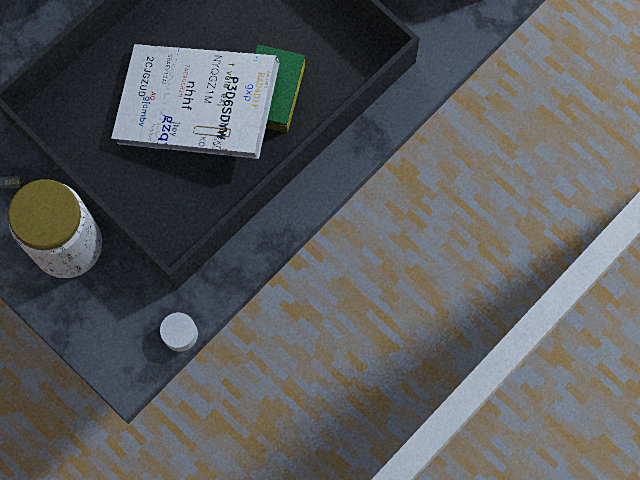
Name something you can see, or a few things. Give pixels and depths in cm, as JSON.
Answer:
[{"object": "book", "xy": [196, 100], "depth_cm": 156.8}]

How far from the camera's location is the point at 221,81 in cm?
156.8

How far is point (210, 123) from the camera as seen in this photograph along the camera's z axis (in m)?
1.554

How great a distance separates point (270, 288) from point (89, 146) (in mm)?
712

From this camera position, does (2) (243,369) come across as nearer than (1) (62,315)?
No

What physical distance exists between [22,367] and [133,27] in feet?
2.625

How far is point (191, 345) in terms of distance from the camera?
1533mm

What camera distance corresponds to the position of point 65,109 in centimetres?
161.0

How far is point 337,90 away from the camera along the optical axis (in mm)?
1615

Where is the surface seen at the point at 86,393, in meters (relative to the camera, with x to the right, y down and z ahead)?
(-0.386, 0.254, 2.214)

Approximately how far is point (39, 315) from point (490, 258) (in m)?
0.945

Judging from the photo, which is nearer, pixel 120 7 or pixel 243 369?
pixel 120 7

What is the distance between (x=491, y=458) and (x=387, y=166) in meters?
0.525

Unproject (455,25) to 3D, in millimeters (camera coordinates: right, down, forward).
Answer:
(166, -262, 1638)

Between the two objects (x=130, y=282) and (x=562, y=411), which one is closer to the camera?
(x=130, y=282)

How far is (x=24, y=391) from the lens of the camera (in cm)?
221.5

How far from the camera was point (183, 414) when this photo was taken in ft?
7.233

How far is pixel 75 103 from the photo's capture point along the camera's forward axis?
5.288 ft
